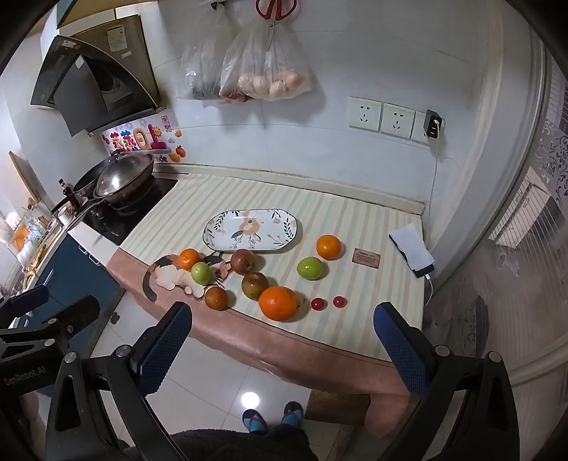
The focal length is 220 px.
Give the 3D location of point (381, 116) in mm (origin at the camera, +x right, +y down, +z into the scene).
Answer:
(264, -332, 475)

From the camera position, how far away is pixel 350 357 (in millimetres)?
399

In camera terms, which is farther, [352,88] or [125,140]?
[125,140]

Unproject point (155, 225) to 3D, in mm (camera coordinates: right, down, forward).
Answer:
(-477, -60, 725)

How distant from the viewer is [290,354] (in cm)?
41.8

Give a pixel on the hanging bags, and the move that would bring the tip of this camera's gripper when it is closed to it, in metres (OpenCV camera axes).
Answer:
(264,71), offset (-0.047, -0.456, 0.294)

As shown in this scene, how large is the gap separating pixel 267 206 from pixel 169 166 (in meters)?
0.62

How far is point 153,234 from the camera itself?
69.5 centimetres

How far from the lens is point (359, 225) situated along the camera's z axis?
0.64 m

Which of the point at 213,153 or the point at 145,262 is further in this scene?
the point at 213,153

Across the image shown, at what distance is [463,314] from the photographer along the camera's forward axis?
505 mm

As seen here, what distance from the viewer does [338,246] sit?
1.783 feet

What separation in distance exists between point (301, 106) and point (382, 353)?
670 mm

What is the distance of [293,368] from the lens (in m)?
0.40

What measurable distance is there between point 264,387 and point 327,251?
0.92m

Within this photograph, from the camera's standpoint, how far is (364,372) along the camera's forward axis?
0.37 m

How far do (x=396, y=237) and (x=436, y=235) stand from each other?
0.14 m

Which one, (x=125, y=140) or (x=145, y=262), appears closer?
(x=145, y=262)
